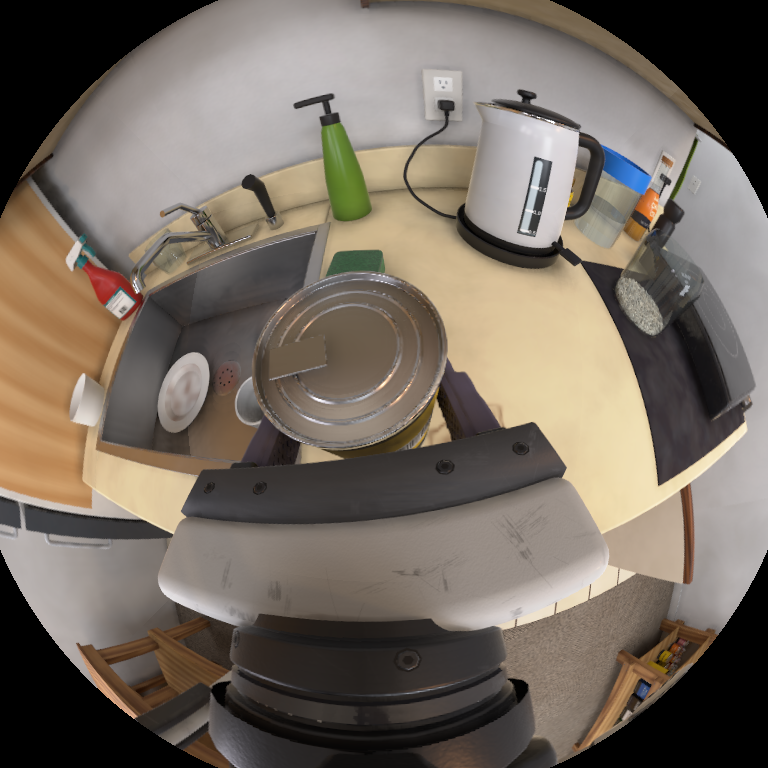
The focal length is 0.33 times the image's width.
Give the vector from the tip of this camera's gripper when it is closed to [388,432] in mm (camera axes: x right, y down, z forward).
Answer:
(12, 18, -78)

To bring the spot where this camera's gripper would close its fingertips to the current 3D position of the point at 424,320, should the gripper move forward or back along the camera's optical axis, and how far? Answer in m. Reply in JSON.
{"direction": "back", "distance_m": 0.059}

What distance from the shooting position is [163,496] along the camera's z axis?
225mm

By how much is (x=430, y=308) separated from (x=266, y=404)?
0.071m

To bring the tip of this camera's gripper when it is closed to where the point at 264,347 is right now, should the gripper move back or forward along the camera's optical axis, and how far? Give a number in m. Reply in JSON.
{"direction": "back", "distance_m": 0.055}

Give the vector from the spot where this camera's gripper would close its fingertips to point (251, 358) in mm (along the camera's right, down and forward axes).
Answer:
(-268, -50, 326)

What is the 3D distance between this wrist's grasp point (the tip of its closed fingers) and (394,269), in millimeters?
221

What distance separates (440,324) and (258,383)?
0.234 ft

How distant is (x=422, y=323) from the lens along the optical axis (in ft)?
0.304

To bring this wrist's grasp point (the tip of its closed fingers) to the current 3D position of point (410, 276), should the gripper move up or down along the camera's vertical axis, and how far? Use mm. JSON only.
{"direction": "up", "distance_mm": 135}

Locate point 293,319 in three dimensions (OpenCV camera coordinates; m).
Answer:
(-0.039, -0.027, 0.100)

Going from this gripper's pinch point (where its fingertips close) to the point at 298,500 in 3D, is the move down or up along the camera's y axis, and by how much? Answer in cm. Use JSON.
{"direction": "down", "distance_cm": 3.3}

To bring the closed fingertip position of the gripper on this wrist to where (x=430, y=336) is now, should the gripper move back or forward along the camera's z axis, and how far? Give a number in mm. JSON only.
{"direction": "back", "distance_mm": 62}

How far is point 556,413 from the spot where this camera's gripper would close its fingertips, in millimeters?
202

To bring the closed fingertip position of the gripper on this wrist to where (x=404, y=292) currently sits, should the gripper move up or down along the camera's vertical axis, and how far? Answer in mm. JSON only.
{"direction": "up", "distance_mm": 34}

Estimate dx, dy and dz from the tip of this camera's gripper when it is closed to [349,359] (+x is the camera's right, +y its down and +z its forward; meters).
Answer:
(-0.002, -0.005, -0.062)

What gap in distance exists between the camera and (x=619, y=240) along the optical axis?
0.319 metres

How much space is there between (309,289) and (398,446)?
79 millimetres

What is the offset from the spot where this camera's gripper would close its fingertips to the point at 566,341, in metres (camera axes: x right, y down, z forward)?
(0.230, -0.047, 0.093)

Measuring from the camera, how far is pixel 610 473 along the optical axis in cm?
18.1
